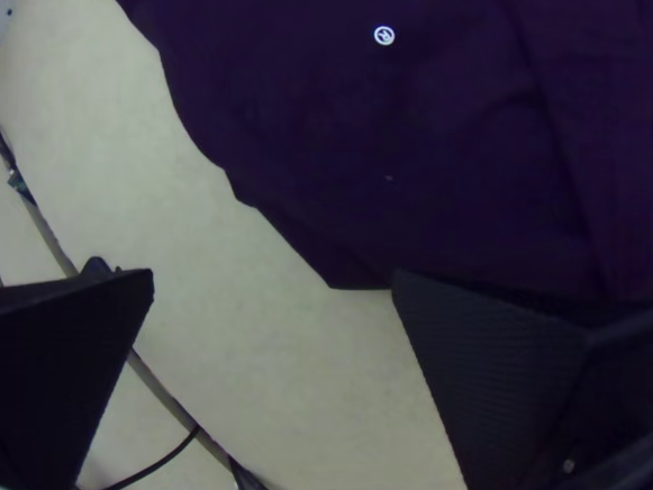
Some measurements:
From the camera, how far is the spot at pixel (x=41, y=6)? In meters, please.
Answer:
Its depth is about 0.231 meters.
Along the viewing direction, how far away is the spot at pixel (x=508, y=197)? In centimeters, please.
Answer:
15.8 centimeters from the camera.
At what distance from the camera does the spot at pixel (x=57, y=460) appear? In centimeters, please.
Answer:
Close to 5.7 centimeters.
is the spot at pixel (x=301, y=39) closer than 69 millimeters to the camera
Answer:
No
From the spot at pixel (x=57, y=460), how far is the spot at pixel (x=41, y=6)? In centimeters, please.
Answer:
About 37.6 centimeters, straight-line.
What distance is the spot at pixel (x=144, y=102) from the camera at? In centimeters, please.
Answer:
22.2 centimeters, roughly.
